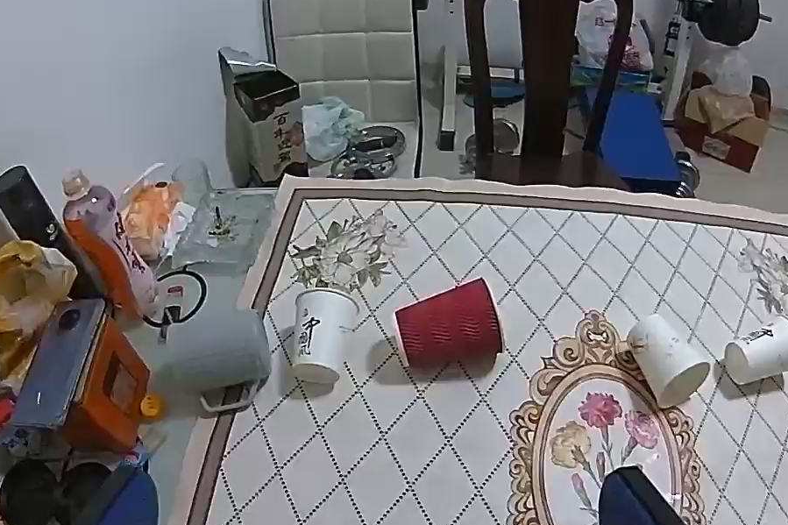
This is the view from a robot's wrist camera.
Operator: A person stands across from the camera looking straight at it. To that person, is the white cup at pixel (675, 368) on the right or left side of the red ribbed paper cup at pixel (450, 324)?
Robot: Left
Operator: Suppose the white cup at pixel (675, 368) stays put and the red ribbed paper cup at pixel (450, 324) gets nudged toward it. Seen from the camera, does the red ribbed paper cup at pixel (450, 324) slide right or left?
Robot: Right
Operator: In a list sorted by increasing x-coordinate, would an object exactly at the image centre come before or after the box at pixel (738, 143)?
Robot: Before
